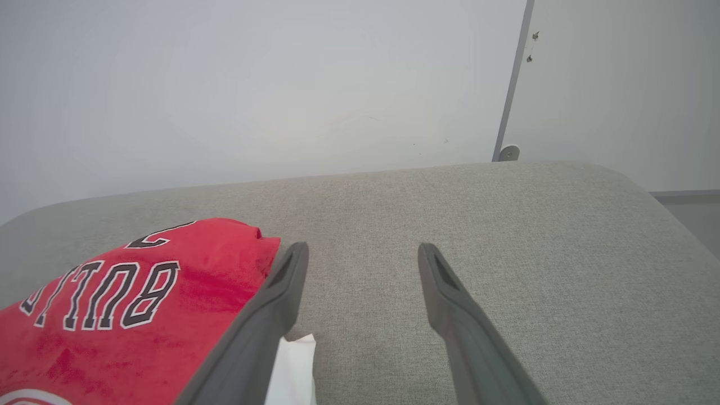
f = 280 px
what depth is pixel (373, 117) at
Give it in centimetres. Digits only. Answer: 53.5
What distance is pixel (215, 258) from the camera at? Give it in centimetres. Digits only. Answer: 24.2
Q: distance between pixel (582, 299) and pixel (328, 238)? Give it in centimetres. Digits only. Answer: 24.3
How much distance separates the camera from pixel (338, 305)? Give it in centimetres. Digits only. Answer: 25.3
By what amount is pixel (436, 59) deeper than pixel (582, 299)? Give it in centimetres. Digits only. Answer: 23.7
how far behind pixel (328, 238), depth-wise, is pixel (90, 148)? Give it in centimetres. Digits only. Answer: 25.1
